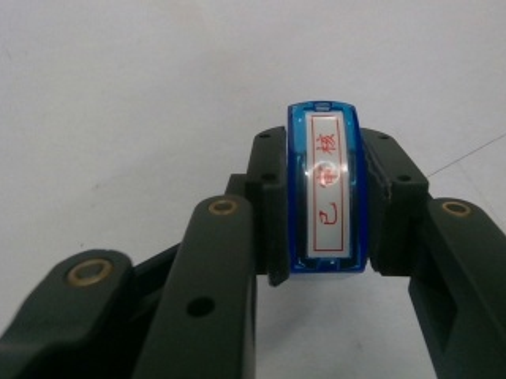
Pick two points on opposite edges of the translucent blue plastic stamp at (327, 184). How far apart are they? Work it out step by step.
Physical span ≈ 5.5 cm
Edges: (327, 101), (327, 270)
Span in pixels = 270 - 101 = 169 px
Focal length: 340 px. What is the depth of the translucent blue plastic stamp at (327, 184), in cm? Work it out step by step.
Distance from the camera = focal length · physical span / span in pixels = 340 · 5.5 / 169 = 11.1 cm
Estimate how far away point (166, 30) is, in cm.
18.8
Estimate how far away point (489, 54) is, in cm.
20.3
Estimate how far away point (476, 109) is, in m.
0.19
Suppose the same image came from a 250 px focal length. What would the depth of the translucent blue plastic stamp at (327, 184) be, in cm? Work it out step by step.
Distance from the camera = focal length · physical span / span in pixels = 250 · 5.5 / 169 = 8.1 cm
